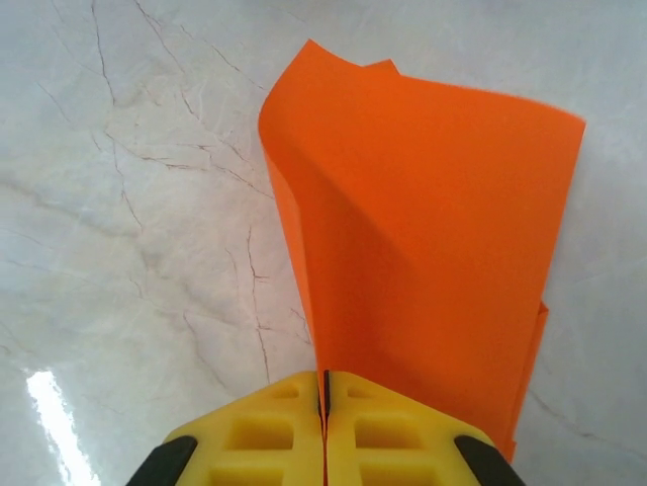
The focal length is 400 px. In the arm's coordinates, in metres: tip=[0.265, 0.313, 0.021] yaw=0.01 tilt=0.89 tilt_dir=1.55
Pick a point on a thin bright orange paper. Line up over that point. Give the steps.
Thin bright orange paper: at (421, 189)
Going straight down, the gripper lands at: (324, 396)
Offset right in the image ≈ 0.031 m
Offset up in the image ≈ 0.059 m
Image right, in the arm's axes = (cos(yaw), sin(yaw)) = (cos(0.01), sin(0.01)) = (1.000, 0.010)
Image up, in the arm's axes = (-sin(yaw), cos(yaw)) = (-0.010, 1.000)
Move = offset right * image right + offset up * image up = 0.031 * (1.000, 0.010) + 0.059 * (-0.010, 1.000) = (0.030, 0.059) m
Target = tip + move = (0.265, 0.313) + (0.030, 0.059) = (0.295, 0.372) m
Distance to move = sqrt(0.030^2 + 0.059^2) = 0.066 m
Lined up to begin with (within 0.02 m)? 0.066 >= 0.02, so no
